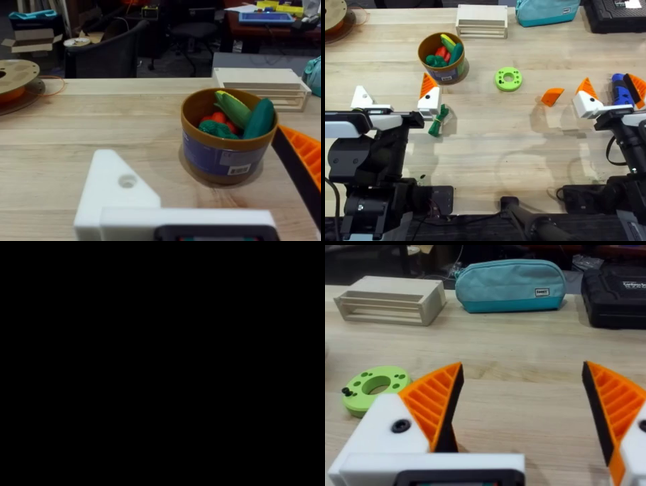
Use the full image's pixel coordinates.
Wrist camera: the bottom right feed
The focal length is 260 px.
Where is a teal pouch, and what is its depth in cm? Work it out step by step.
Pixel: (509, 283)
Endpoints: (455, 287), (565, 284)
Size in pixels = sqrt((565 - 455)**2 + (287 - 284)**2) = 110 px
Physical size ~ 23.7 cm
Depth = focal length * physical size / size in pixels = 260 * 23.7 / 110 = 56.0 cm
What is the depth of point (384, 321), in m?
0.531
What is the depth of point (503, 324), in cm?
53.0
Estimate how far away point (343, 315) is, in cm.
53.4
